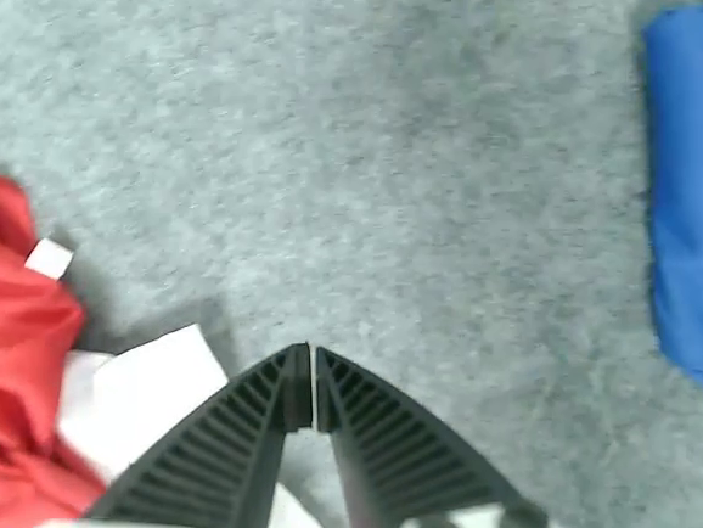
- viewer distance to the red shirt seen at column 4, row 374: 20.7 cm
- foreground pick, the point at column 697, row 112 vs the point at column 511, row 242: the point at column 697, row 112
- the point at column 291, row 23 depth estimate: 23.9 cm
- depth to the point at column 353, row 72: 23.9 cm
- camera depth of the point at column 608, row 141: 23.3 cm
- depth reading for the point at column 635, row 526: 24.6 cm
